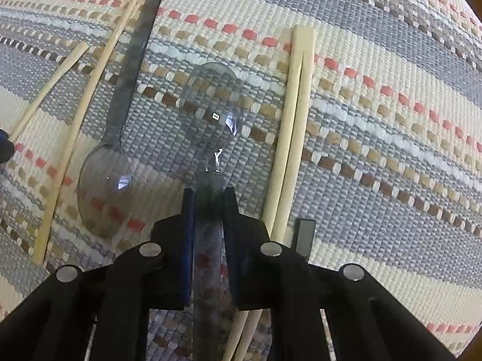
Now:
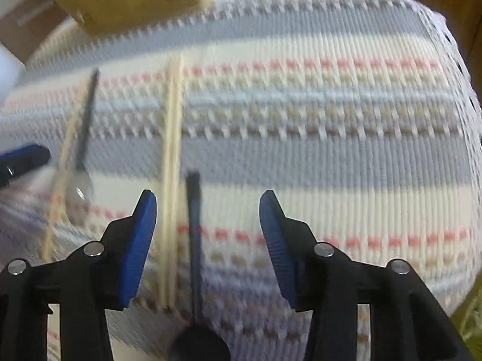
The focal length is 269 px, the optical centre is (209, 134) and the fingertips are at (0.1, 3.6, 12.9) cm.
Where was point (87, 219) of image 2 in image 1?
[118, 232]
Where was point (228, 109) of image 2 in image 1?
[364, 144]
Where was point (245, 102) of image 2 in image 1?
[384, 143]
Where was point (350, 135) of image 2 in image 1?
[455, 223]
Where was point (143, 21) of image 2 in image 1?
out of view
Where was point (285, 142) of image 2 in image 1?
[410, 213]
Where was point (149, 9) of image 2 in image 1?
out of view
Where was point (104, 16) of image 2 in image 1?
out of view
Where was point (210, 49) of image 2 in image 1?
[350, 42]
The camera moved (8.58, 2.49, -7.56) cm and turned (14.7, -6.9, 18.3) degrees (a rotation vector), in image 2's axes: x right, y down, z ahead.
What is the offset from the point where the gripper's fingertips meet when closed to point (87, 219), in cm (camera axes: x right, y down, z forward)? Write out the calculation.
Same point in image 1: (118, 232)
Lens distortion: significant, but it mostly cancels in the depth
With the camera's turn undone = (118, 232) rotated by (-14.7, 6.9, -18.3) degrees = (193, 338)
Shift in y = 338 − 219 = 119 px
Pixels from centre = 338 − 134 = 204 px
Depth = (focal length × move down − pixels from centre × move ahead) / shift = (269 × 2.49 − 204 × (-7.56)) / 119 = (669.81 − (-1542.24)) / 119 = 2212.05 / 119 = 18.6 cm
Right of the camera ≈ -9.5 cm
Down from the camera ≈ 6.6 cm
Offset = (right, down, depth) − fingertips = (-9.5, 6.6, 18.6) − (0.1, 3.6, 12.9) = (-9.6, 3.0, 5.7) cm
Would closing now pinch that exact spot? no
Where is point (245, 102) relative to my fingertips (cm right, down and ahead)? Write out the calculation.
Same point in image 1: (384, 143)
Lens distortion: too large to triangulate
Depth ≈ 18.5 cm
Right of the camera = (x − centre x) × depth / focal length = (245 − 209) × 18.5 / 269 = 2.5 cm
Down from the camera = (y − centre y) × depth / focal length = (102 − 134) × 18.5 / 269 = -2.2 cm
Offset = (right, down, depth) − fingertips = (2.5, -2.2, 18.5) − (0.1, 3.6, 12.9) = (2.4, -5.8, 5.6) cm
Would closing now pinch that exact spot? no
